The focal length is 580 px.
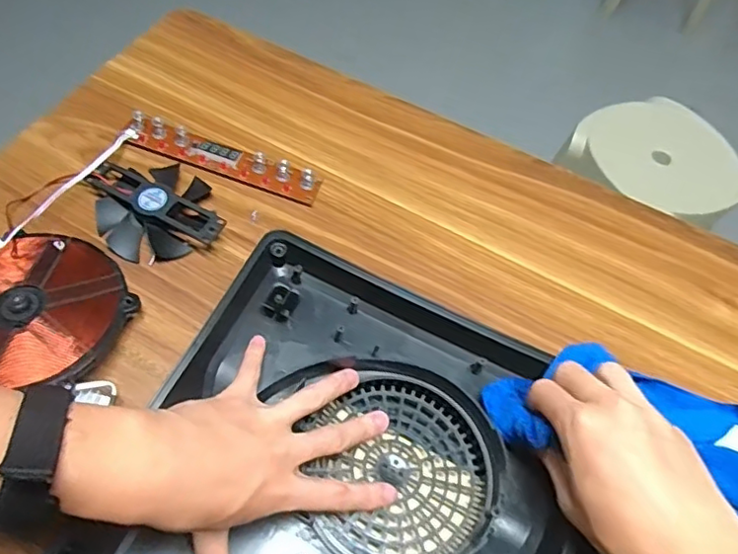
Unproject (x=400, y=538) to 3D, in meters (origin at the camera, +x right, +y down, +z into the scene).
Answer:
(0.018, 0.170, 0.398)

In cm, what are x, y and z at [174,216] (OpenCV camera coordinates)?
(-17.6, -5.4, 50.2)

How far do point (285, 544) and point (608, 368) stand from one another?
0.761 feet

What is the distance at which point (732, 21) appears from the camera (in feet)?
7.490

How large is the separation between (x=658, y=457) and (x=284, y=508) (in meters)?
0.204

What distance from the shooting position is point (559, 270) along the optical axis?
566 millimetres

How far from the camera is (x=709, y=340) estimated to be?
20.99 inches

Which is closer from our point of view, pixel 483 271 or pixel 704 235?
pixel 483 271

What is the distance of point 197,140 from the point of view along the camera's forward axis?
550 mm

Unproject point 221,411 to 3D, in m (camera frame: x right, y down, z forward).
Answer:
(-0.091, 0.081, 0.350)

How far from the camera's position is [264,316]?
448mm

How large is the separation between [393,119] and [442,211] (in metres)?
0.126

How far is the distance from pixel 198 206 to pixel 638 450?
377mm

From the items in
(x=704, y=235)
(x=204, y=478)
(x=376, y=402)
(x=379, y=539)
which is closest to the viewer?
(x=204, y=478)

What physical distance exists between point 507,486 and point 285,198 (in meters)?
0.299

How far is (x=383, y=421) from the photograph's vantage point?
0.423 m

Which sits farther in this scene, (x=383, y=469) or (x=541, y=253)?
(x=541, y=253)

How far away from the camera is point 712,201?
3.361ft

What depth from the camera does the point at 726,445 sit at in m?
0.433

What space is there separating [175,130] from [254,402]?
1.007 feet

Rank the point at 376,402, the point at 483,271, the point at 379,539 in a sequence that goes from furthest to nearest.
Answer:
the point at 483,271, the point at 376,402, the point at 379,539

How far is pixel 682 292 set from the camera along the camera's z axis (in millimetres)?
555
